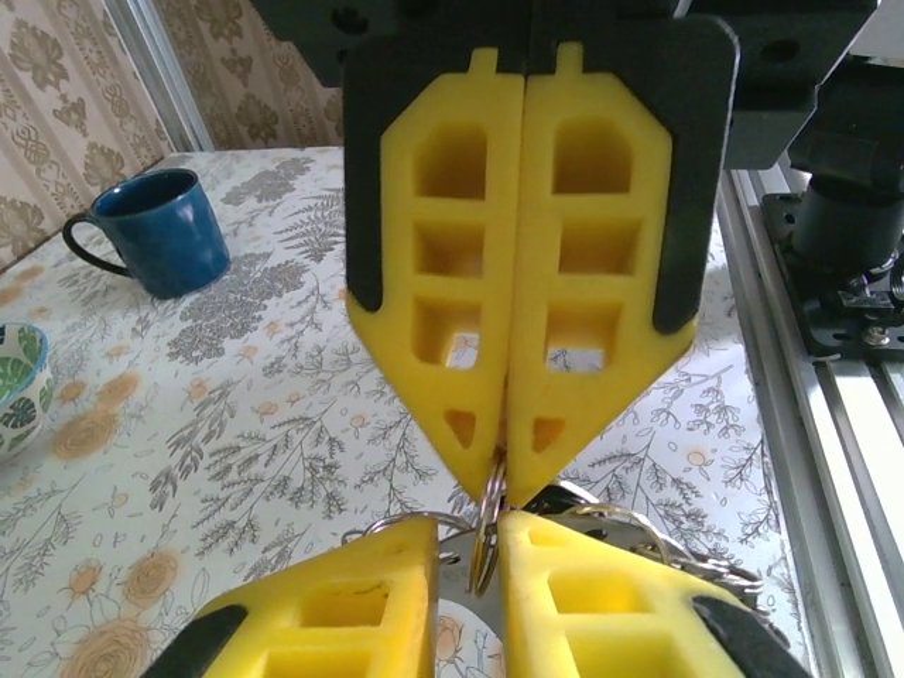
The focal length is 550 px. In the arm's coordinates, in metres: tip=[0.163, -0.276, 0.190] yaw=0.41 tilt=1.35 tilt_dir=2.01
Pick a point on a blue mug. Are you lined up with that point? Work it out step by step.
Blue mug: at (158, 218)
Spot straight below the gripper: (467, 541)
Error right in the image ≈ -0.256 m
Error up in the image ≈ 0.350 m
Image right, in the arm's axes = (cos(yaw), sin(yaw)) = (cos(0.41), sin(0.41)) = (0.917, 0.399)
Image up, in the arm's axes = (-sin(yaw), cos(yaw)) = (-0.399, 0.917)
Move = error right × image right + error up × image up = -0.256 × (0.917, 0.399) + 0.350 × (-0.399, 0.917) = (-0.374, 0.219) m
New position = tip + move = (0.163, -0.276) + (-0.374, 0.219) = (-0.211, -0.057) m
Length of the move = √((-0.374)² + 0.219²) = 0.433 m
Lined up (within 0.02 m)? 0.433 ≥ 0.02, so no
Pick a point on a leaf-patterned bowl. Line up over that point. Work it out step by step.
Leaf-patterned bowl: at (26, 408)
Spot straight below the gripper: (467, 541)
Error right in the image ≈ -0.299 m
Error up in the image ≈ 0.190 m
Image right, in the arm's axes = (cos(yaw), sin(yaw)) = (cos(0.41), sin(0.41)) = (0.917, 0.399)
Image up, in the arm's axes = (-sin(yaw), cos(yaw)) = (-0.399, 0.917)
Move = error right × image right + error up × image up = -0.299 × (0.917, 0.399) + 0.190 × (-0.399, 0.917) = (-0.350, 0.055) m
New position = tip + move = (0.163, -0.276) + (-0.350, 0.055) = (-0.187, -0.221) m
Length of the move = √((-0.350)² + 0.055²) = 0.354 m
Lined up before the move (within 0.02 m)? 0.354 ≥ 0.02, so no
